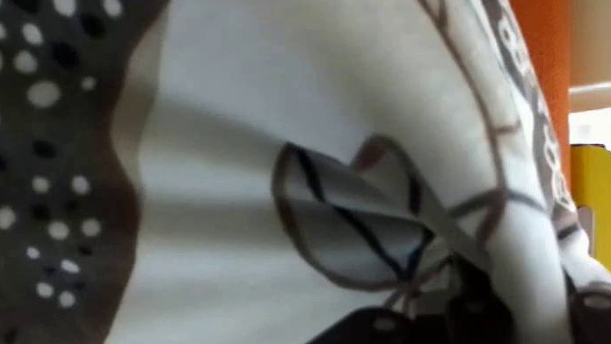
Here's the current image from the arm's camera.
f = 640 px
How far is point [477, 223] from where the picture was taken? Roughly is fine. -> Around 12 cm.
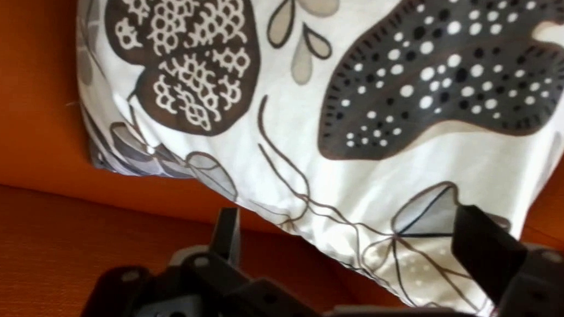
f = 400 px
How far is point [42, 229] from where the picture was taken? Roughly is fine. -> Around 38 cm.
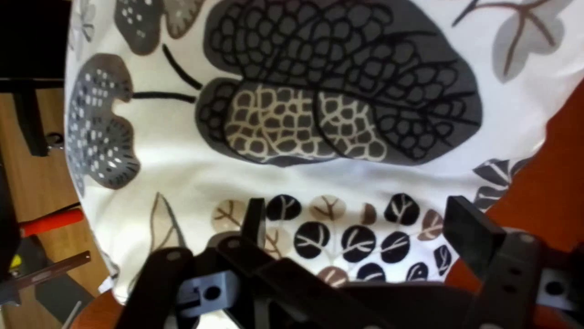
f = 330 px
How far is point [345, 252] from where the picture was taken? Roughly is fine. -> Around 18 cm.
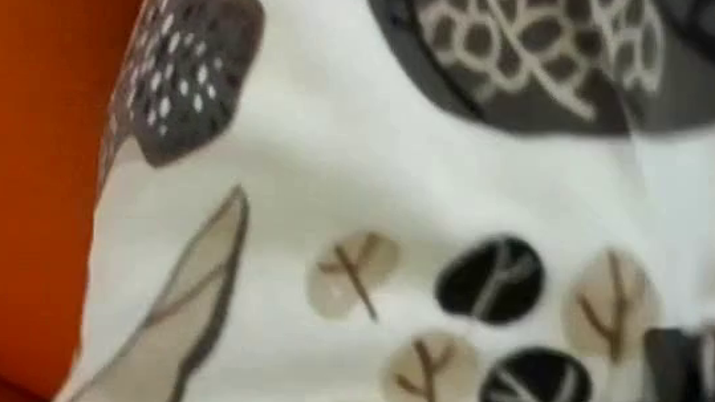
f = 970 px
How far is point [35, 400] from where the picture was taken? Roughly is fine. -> Around 58 cm.
